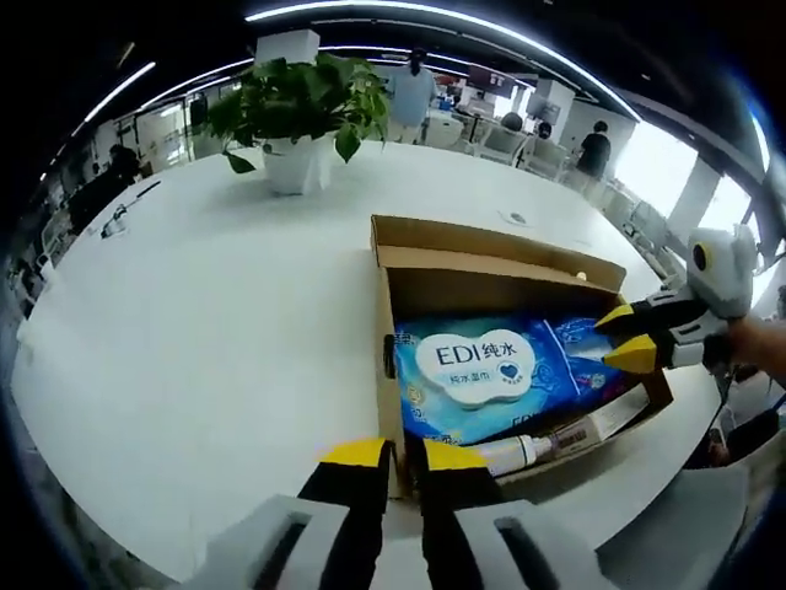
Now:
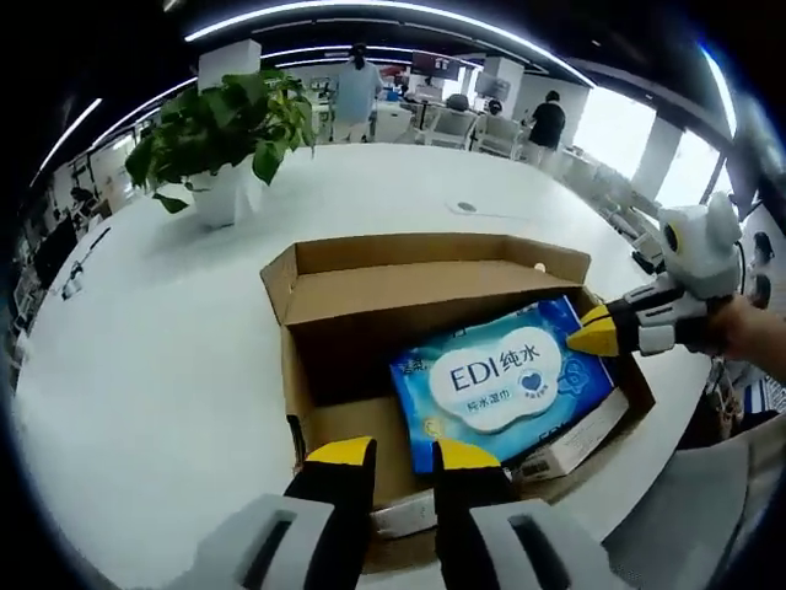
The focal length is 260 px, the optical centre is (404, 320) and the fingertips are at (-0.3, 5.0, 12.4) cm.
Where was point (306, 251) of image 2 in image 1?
[384, 224]
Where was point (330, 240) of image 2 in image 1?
[407, 219]
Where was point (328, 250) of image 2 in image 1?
[404, 227]
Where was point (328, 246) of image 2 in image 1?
[405, 223]
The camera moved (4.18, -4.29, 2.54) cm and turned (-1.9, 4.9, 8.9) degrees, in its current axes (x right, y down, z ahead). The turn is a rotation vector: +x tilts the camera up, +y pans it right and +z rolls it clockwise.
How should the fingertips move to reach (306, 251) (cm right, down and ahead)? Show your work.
Same point in image 1: (384, 224)
Lens distortion: too large to triangulate
Depth by eye ~ 27.9 cm
Right of the camera ~ -11.5 cm
Down from the camera ~ -8.1 cm
From the fingertips = (right, down, depth) - fingertips = (-11.5, -8.1, 27.9) - (-0.3, 5.0, 12.4) = (-11.2, -13.1, 15.5) cm
If I closed now, would that point be between the fingertips? no
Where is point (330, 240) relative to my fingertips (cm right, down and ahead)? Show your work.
Same point in image 1: (407, 219)
Lens distortion: too large to triangulate
Depth by eye ~ 28.5 cm
Right of the camera ~ -8.7 cm
Down from the camera ~ -9.4 cm
From the fingertips = (right, down, depth) - fingertips = (-8.7, -9.4, 28.5) - (-0.3, 5.0, 12.4) = (-8.4, -14.4, 16.1) cm
If I closed now, would that point be between the fingertips? no
